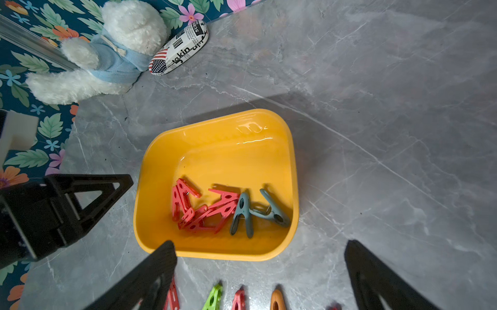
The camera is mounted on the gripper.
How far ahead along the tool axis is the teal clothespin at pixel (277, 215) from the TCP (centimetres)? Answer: roughly 11.5 centimetres
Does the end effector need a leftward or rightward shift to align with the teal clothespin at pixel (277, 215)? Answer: right
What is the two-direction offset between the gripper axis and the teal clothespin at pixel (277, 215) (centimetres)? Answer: 2.9 centimetres to the right, 9.3 centimetres down
